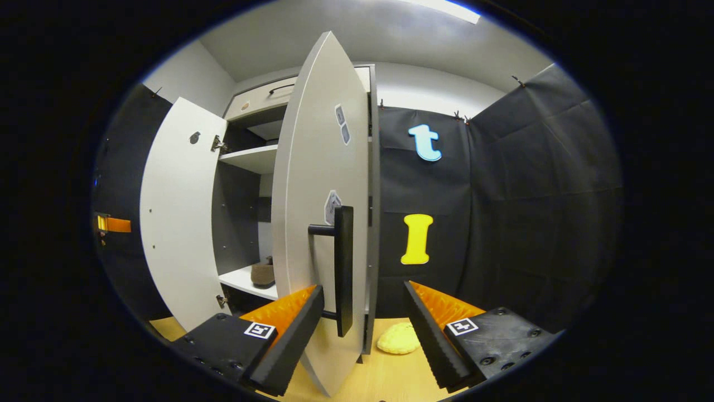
Do you think the spot at pixel [432, 165] or the spot at pixel [419, 333] is closer to the camera? Answer: the spot at pixel [419, 333]
the depth at the spot at pixel [478, 260]? Measure in centimeters. Answer: 83.6 centimeters
How far does the camera sit from the spot at pixel [488, 172]? Measure in centimeters. Answer: 81.9 centimeters
In terms of depth, which comes first from the camera: the spot at pixel [241, 138] or the spot at pixel [433, 147]? Answer: the spot at pixel [241, 138]
Please report the distance between the lens and the spot at pixel [473, 219]. Measure in centimeters. Answer: 92.8 centimeters
